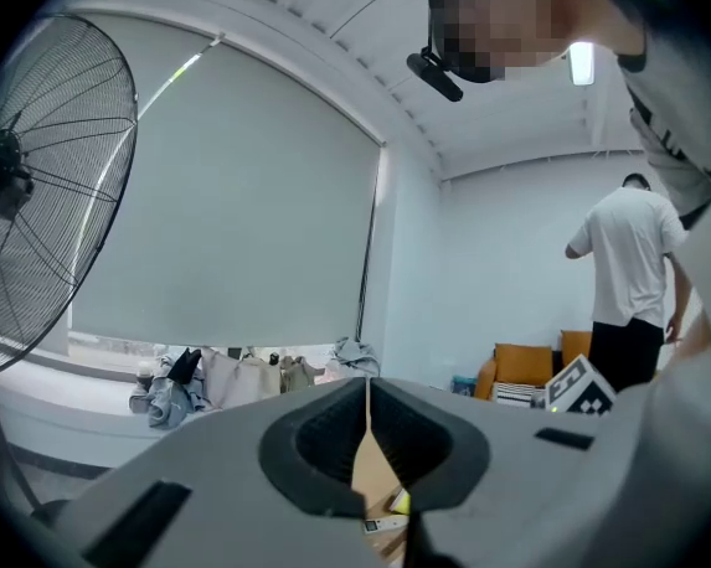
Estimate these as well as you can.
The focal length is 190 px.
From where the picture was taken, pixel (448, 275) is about 209 cm away.
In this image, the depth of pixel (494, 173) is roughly 183 cm.
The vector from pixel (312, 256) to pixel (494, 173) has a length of 248 cm.
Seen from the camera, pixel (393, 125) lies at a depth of 154 cm.
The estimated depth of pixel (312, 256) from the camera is 123 cm.
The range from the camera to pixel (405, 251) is 157 cm.
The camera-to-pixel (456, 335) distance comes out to 191 cm.
